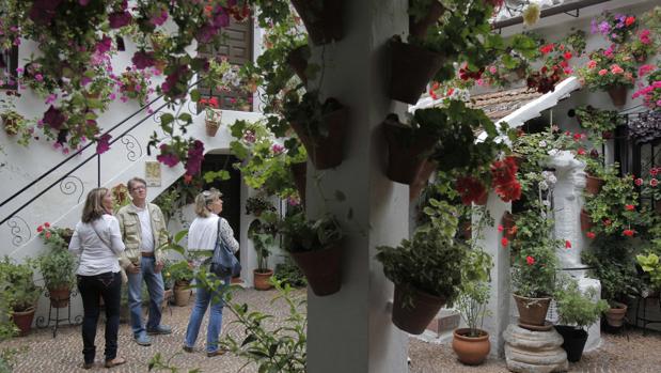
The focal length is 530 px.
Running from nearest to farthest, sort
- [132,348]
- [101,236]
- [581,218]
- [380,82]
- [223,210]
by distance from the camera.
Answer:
[380,82]
[101,236]
[132,348]
[581,218]
[223,210]

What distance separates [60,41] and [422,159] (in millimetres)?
983

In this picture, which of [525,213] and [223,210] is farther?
[223,210]

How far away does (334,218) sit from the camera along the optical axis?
140 cm

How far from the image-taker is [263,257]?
9391mm

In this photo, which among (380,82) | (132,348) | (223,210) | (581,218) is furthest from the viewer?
(223,210)

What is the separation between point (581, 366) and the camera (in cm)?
543

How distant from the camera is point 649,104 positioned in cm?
654

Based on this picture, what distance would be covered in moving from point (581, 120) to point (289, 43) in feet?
21.6

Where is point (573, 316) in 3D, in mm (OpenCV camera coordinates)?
(2490, 1333, 5426)

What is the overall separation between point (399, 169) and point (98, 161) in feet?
21.7

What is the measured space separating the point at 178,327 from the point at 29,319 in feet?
5.61

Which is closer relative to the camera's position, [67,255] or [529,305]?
[529,305]

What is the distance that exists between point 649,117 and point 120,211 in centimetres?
639

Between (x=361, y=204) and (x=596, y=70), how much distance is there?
6.88m

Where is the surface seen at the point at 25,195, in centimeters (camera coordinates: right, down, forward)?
(-408, 11, 709)

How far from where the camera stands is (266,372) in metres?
1.91

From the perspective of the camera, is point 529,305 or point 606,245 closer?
point 529,305

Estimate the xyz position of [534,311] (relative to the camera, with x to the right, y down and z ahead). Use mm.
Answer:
(2022, 1238, 5258)

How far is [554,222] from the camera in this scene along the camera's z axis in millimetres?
6227

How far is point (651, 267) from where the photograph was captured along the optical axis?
18.2ft

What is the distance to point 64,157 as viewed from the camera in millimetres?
7414

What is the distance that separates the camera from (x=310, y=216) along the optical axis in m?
1.50
